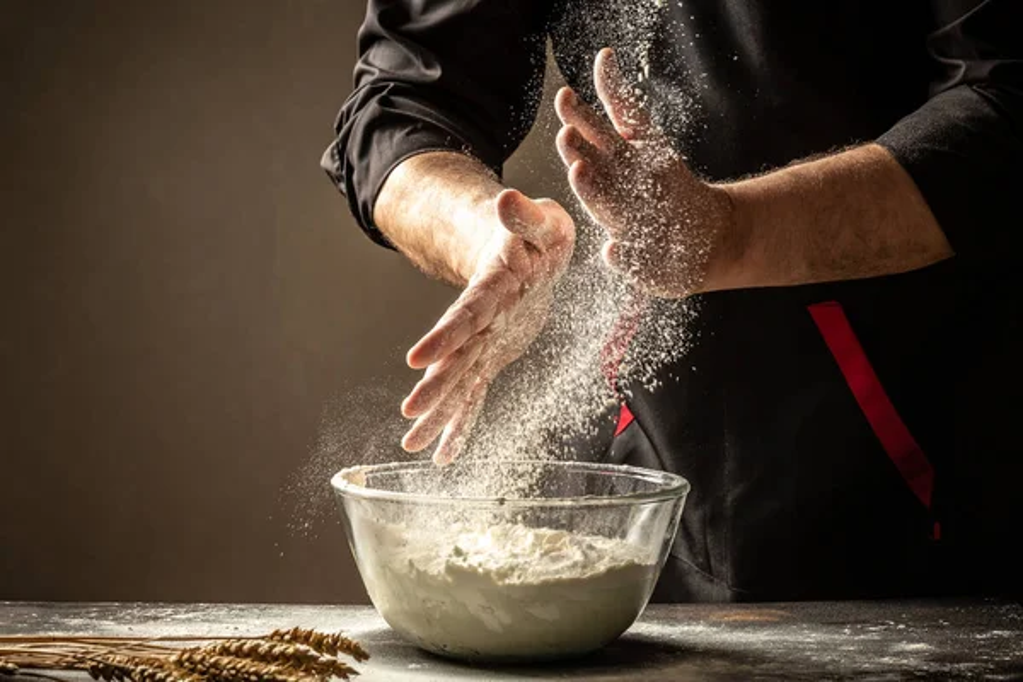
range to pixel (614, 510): 1.24 m.
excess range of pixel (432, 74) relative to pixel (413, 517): 0.43 m.
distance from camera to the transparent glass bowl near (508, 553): 1.23 m.
